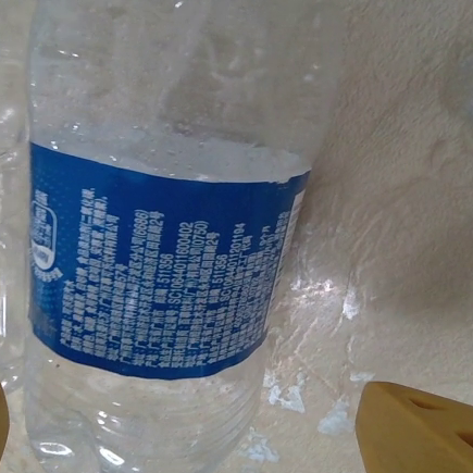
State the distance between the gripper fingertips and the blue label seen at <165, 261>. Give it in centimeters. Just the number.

3.7

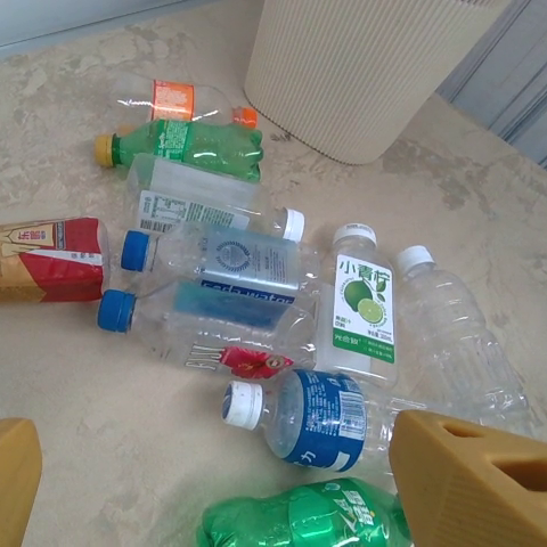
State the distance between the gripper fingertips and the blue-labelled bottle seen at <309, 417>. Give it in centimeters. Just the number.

21.1

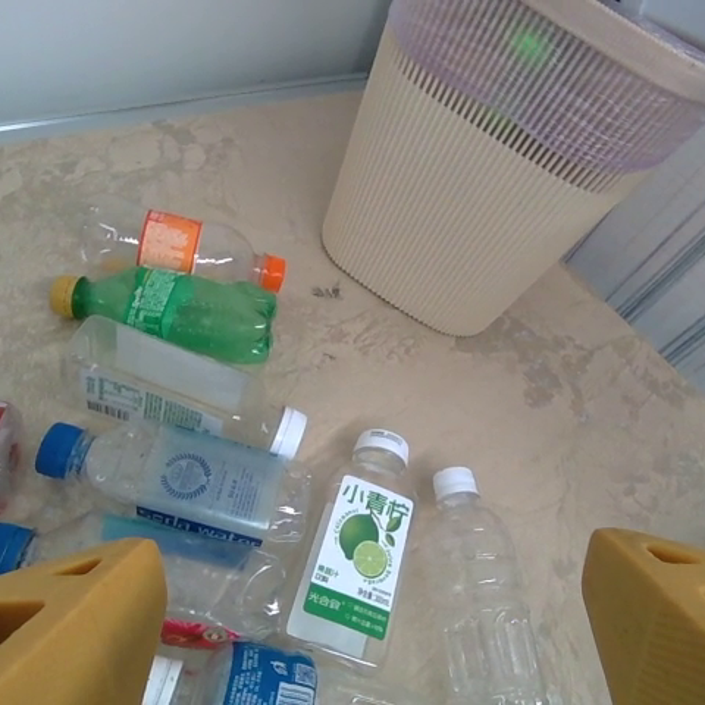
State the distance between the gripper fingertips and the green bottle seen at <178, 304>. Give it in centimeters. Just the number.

34.4

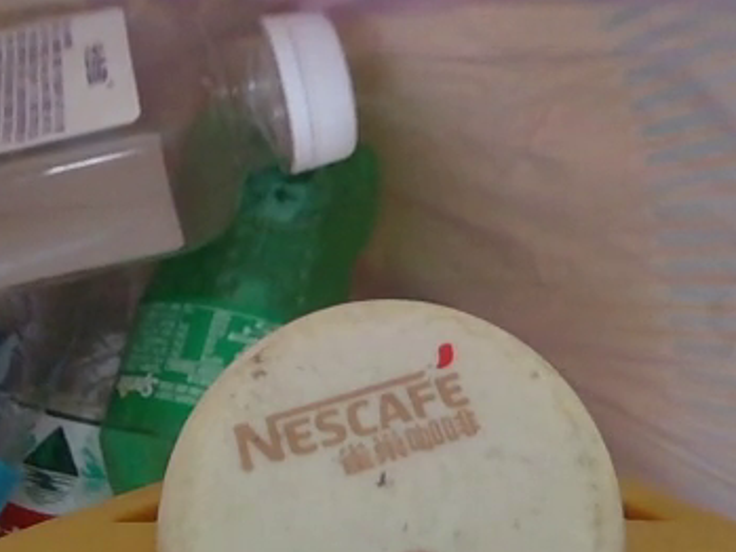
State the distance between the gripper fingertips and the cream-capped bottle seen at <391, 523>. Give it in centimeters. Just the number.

4.2

